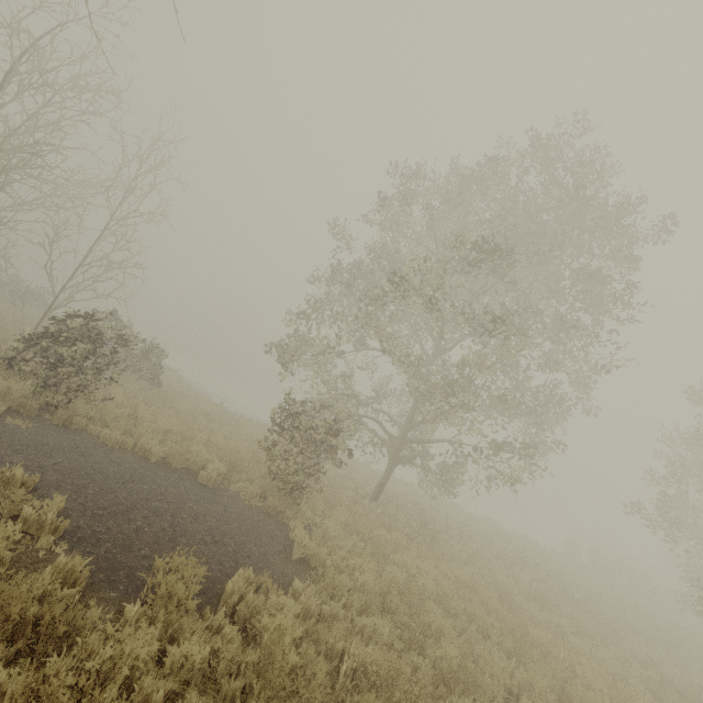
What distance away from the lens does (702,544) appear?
554 inches

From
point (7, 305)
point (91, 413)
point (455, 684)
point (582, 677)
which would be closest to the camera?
point (455, 684)

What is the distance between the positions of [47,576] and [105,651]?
3.95 ft

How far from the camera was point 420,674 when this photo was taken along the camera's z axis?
15.3ft

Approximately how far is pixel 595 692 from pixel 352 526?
5864mm

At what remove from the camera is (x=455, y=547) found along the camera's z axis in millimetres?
12578

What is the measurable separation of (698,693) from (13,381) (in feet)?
63.9

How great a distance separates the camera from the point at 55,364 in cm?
937

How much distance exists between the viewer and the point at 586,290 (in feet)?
36.3

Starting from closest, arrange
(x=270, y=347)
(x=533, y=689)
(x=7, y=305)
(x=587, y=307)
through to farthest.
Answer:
1. (x=533, y=689)
2. (x=587, y=307)
3. (x=270, y=347)
4. (x=7, y=305)

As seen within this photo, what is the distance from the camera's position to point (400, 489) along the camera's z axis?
19.6 m

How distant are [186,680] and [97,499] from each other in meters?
3.96

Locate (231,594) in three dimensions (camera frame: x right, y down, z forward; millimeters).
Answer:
(-1763, 3566, 5152)

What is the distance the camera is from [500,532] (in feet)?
68.0

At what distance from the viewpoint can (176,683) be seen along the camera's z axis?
339 centimetres

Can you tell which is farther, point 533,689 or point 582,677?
point 582,677

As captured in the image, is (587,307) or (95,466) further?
(587,307)

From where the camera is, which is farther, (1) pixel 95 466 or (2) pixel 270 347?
(2) pixel 270 347

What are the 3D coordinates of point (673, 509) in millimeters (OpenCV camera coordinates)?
(13751, 6723, 14992)

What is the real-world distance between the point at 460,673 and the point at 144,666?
4.45 m

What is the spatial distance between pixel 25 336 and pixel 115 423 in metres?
3.33

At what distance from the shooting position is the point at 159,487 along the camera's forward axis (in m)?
8.00

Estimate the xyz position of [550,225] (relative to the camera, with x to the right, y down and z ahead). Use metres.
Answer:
(7.88, -4.97, 13.90)
